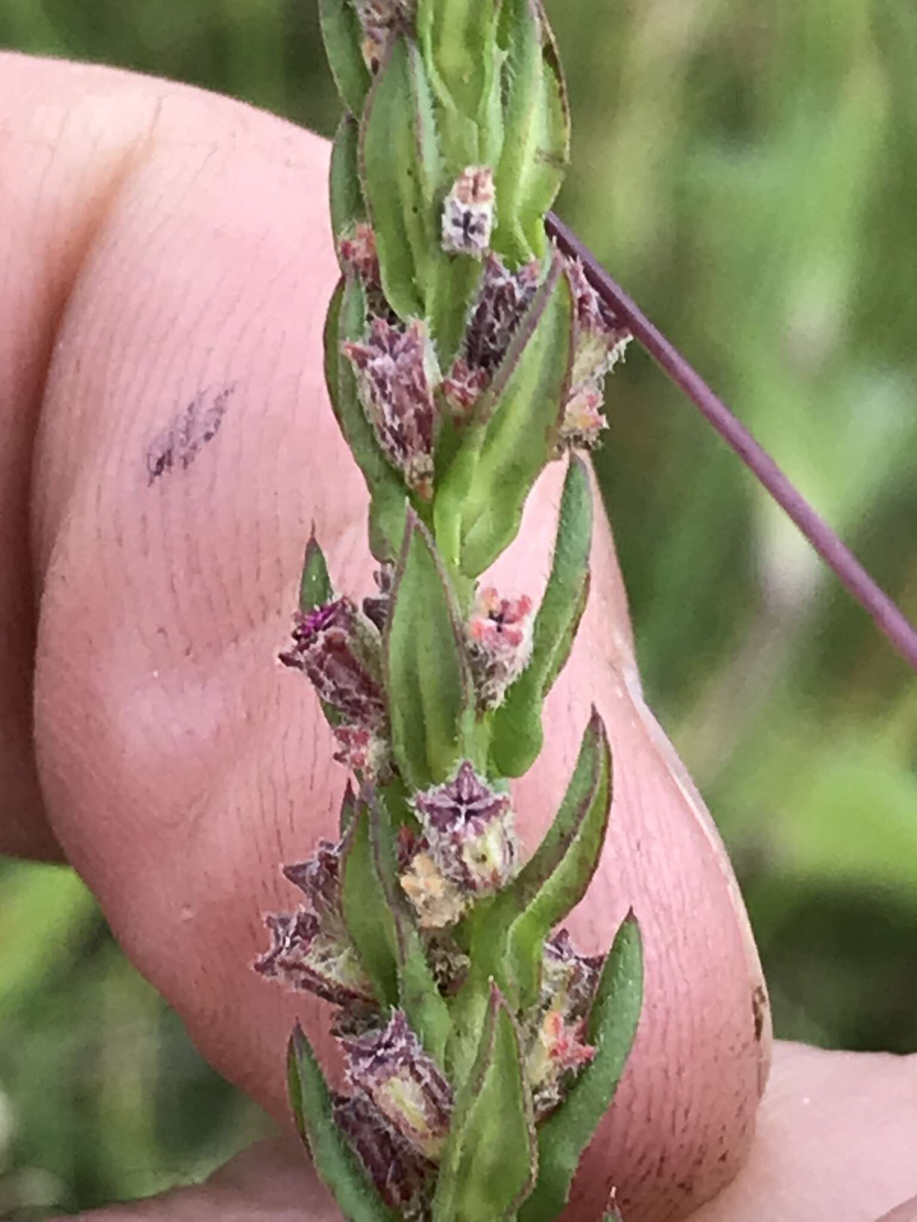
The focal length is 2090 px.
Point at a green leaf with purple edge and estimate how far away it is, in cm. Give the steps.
Pixel: (516, 425)
Opposite edges: (472, 574), (557, 262)
Apparent size = sqrt((557 - 472)^2 + (574 - 262)^2) = 323 px
Actual size ≈ 1.0 cm
Depth = focal length * actual size / apparent size = 2090 * 1.0 / 323 = 6.5 cm
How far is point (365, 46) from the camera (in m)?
0.067
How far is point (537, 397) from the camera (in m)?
0.066
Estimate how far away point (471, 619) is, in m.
0.068
